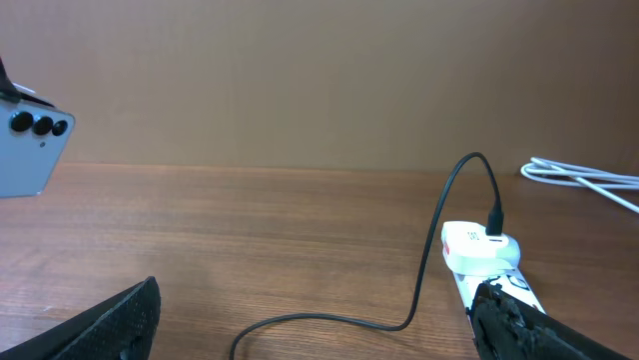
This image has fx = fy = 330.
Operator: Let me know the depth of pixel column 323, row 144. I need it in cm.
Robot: 62.4 centimetres from the camera.
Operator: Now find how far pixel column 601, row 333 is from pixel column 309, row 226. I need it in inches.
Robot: My estimate is 13.0 inches.
